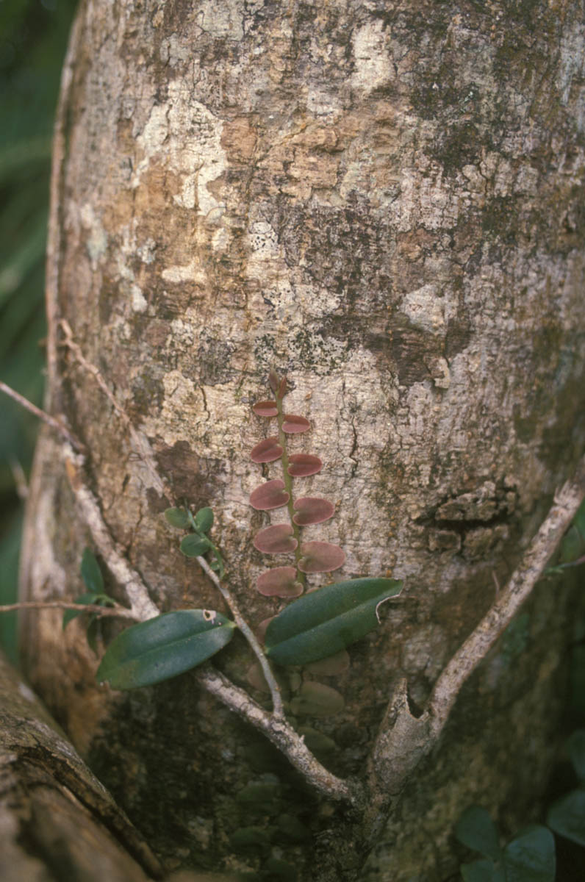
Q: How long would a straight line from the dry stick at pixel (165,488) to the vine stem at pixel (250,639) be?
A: 0.078 m.
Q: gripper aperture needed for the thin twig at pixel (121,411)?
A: 0.004 m.
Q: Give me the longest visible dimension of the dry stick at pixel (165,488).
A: 0.207 m.
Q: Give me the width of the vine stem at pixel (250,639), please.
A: 0.004 m.
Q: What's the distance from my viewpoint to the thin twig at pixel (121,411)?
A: 0.384 m.
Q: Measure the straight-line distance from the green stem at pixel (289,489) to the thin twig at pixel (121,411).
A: 0.088 m.
